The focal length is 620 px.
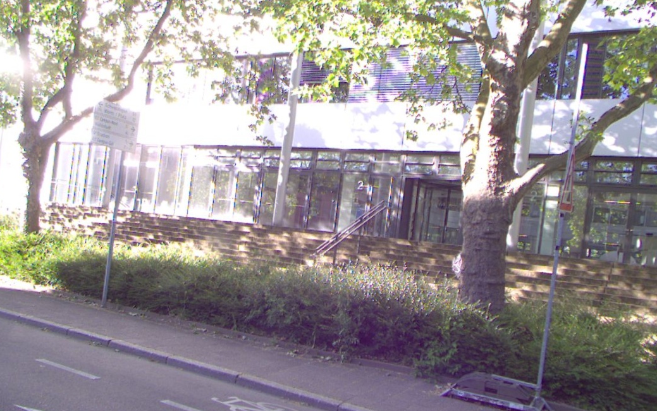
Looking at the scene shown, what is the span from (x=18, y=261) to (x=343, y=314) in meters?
7.80

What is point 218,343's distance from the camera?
30.1 feet

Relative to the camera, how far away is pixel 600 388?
7337mm

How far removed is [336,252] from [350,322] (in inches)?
302

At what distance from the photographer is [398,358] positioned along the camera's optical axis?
28.3 feet

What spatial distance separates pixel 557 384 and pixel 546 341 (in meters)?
0.66

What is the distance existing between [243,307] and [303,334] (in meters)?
1.24

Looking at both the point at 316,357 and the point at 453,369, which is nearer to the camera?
the point at 453,369

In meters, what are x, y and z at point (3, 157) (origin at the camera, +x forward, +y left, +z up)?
(28.29, 15.06, 2.15)

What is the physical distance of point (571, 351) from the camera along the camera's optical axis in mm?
7721

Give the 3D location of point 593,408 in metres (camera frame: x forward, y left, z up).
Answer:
(7.39, -3.11, -2.30)

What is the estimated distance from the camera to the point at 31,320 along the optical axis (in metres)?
9.21

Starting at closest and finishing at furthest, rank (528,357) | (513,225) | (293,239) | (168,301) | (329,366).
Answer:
1. (528,357)
2. (329,366)
3. (513,225)
4. (168,301)
5. (293,239)

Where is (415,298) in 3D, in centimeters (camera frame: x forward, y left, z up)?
(910, -125, -131)

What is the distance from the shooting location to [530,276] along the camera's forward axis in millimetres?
15349

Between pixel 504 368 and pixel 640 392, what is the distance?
151 centimetres

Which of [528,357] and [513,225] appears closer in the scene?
[528,357]

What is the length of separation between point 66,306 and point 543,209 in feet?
52.0

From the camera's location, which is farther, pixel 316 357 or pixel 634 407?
pixel 316 357

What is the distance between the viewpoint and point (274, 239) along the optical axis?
63.5 ft

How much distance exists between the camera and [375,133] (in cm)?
2343

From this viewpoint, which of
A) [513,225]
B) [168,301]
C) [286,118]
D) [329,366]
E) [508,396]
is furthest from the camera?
[286,118]

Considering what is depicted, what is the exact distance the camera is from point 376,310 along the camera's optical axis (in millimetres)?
8770
